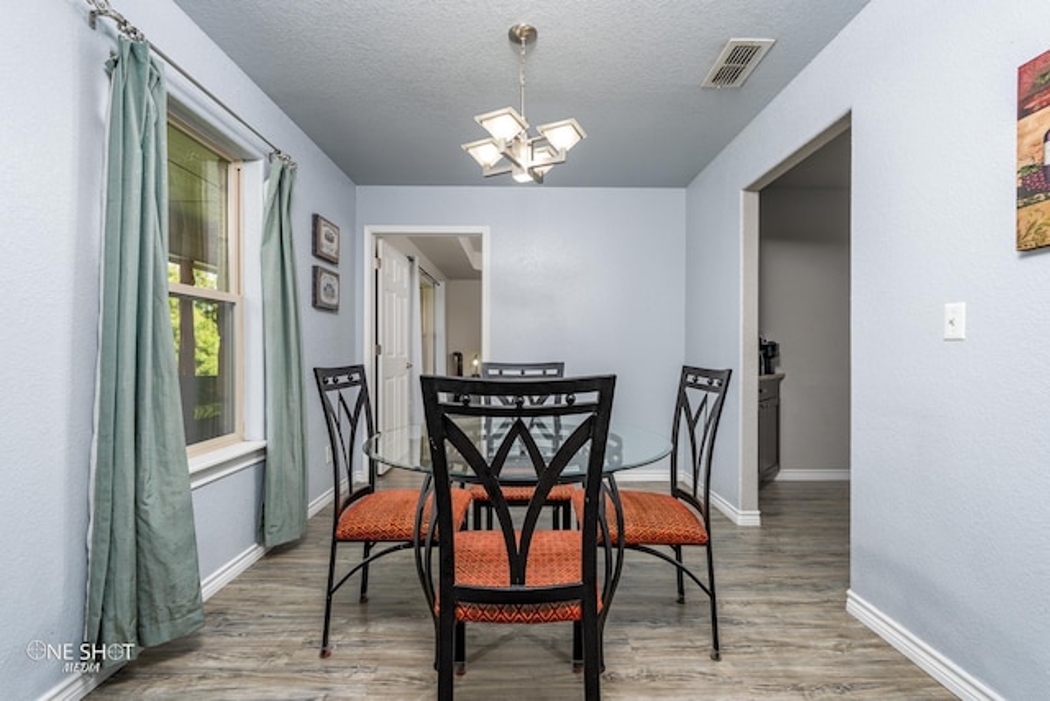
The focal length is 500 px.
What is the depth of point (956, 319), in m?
1.51
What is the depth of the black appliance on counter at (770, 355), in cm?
382.6
